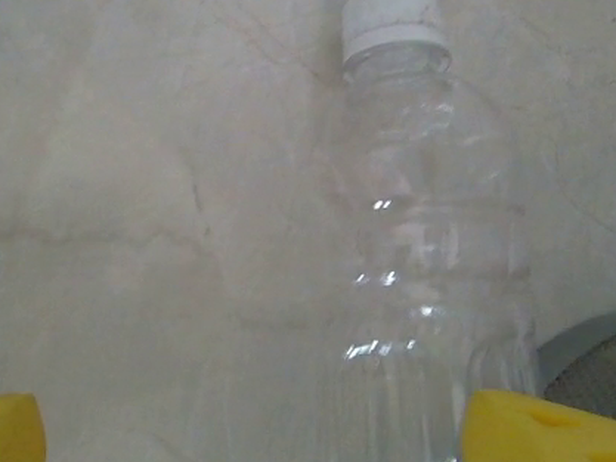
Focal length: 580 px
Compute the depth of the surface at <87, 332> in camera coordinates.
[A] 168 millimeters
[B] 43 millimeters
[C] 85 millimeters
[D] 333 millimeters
A
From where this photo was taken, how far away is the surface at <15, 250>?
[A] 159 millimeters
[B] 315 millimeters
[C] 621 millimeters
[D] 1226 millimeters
A
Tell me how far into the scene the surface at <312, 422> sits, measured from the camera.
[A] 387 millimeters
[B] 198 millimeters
B
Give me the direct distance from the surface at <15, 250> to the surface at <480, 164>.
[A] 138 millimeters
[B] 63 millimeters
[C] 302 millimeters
A
